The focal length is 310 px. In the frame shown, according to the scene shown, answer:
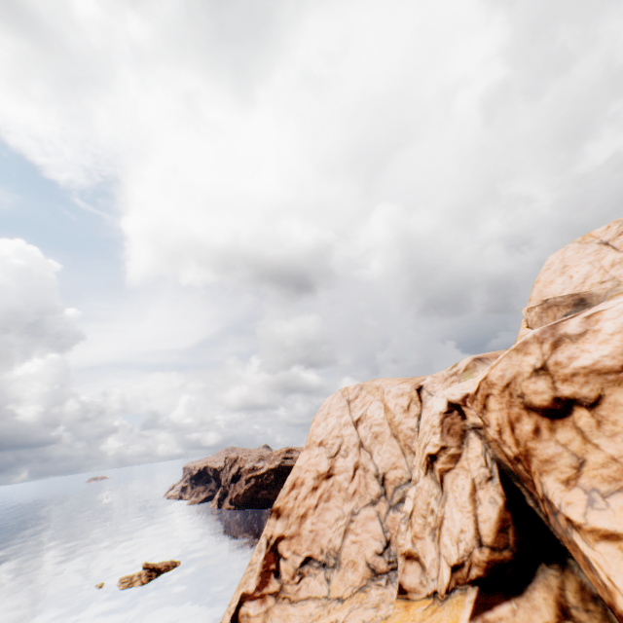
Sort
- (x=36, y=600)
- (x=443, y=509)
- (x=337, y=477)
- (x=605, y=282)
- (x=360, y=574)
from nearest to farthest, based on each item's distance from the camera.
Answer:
(x=443, y=509) → (x=605, y=282) → (x=360, y=574) → (x=337, y=477) → (x=36, y=600)

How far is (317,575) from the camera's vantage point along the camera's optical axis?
39.1 metres

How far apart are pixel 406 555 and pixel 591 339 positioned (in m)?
19.5

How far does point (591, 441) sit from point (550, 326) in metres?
5.45

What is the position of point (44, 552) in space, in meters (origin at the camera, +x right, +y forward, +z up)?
(-67.45, 78.62, -60.81)

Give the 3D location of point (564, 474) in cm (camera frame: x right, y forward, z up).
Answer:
(1132, 1396, -731)

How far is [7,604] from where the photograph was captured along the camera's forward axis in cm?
5238

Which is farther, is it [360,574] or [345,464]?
[345,464]

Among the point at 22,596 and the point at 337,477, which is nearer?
the point at 337,477

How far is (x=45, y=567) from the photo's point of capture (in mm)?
68125

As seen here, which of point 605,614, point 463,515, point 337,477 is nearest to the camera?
point 605,614

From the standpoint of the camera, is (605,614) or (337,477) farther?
(337,477)

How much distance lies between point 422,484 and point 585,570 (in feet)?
41.2

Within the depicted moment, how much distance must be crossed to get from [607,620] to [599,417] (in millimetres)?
9297

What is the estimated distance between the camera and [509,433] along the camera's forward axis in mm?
16641

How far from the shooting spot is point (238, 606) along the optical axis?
36406 mm

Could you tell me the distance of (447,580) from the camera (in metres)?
18.8

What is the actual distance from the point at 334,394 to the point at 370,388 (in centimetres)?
816

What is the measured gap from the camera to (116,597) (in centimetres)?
5009

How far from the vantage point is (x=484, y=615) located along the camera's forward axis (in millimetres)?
15812

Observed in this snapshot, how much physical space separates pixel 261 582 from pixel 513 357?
138 ft

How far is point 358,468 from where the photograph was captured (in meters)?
43.2

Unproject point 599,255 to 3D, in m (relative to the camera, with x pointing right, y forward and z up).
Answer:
(31.77, 34.41, 6.18)
